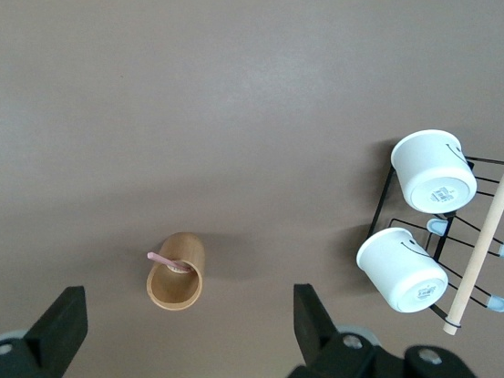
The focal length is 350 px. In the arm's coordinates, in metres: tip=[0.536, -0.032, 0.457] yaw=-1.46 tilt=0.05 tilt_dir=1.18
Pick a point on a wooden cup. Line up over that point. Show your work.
Wooden cup: at (172, 291)
Spot straight below the gripper: (218, 170)
Error right in the picture ≈ -0.072 m
Error up in the picture ≈ -0.181 m
Picture right, in the arm's axes = (cos(yaw), sin(yaw)) = (cos(-1.46), sin(-1.46)) = (0.111, -0.994)
Picture up, in the arm's axes = (-sin(yaw), cos(yaw)) = (0.994, 0.111)
Move = error right · picture right + error up · picture up = -0.072 · (0.111, -0.994) + (-0.181) · (0.994, 0.111) = (-0.188, 0.051) m
Goal = tip + move = (0.536, -0.032) + (-0.188, 0.051) = (0.348, 0.019) m
Length of the move = √((-0.188)² + 0.051²) = 0.195 m
Lined up to begin with (within 0.02 m)? 0.195 ≥ 0.02, so no
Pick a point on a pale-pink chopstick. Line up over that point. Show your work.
Pale-pink chopstick: at (152, 255)
Spot straight below the gripper: (218, 170)
Error right in the picture ≈ -0.086 m
Error up in the picture ≈ -0.097 m
Picture right, in the arm's axes = (cos(yaw), sin(yaw)) = (cos(-1.46), sin(-1.46)) = (0.111, -0.994)
Picture up, in the arm's axes = (-sin(yaw), cos(yaw)) = (0.994, 0.111)
Move = error right · picture right + error up · picture up = -0.086 · (0.111, -0.994) + (-0.097) · (0.994, 0.111) = (-0.106, 0.075) m
Goal = tip + move = (0.536, -0.032) + (-0.106, 0.075) = (0.430, 0.043) m
Length of the move = √((-0.106)² + 0.075²) = 0.130 m
Lined up to begin with (within 0.02 m)? 0.130 ≥ 0.02, so no
